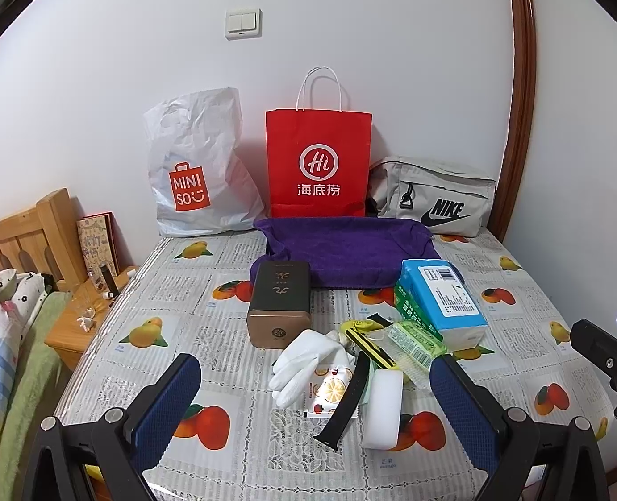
Comparing how far the white glove at (307,365) and the red paper bag at (318,164) are from the camera, the nearer is the white glove.
The estimated distance from the grey Nike bag at (437,200) to the white glove at (307,365) is 52.0 centimetres.
The white plastic bag at (200,164) is at a depth of 50.0 centimetres.
Looking through the camera, the fruit-print cloth at (240,450) is about 22.4 centimetres away.
